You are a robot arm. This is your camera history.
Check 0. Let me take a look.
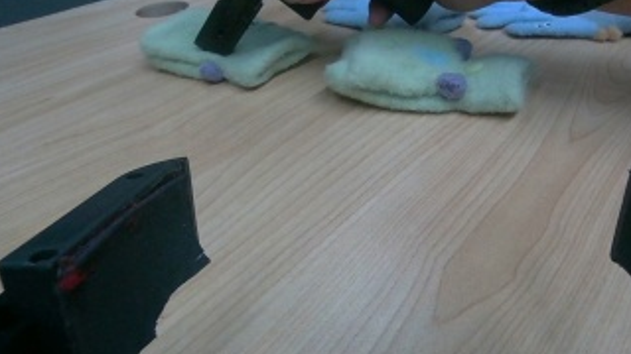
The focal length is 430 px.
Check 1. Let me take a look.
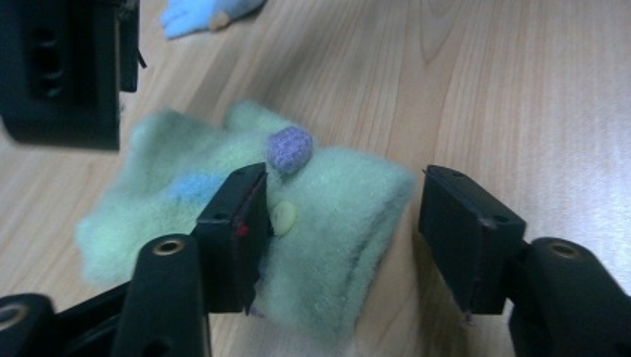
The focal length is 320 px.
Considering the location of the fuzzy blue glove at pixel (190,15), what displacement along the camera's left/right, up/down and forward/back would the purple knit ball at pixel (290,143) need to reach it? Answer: 95 millimetres to the left; 124 millimetres up; 168 millimetres forward
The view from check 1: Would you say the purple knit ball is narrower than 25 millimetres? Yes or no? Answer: yes
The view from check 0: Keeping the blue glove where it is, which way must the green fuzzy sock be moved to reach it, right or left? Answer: right
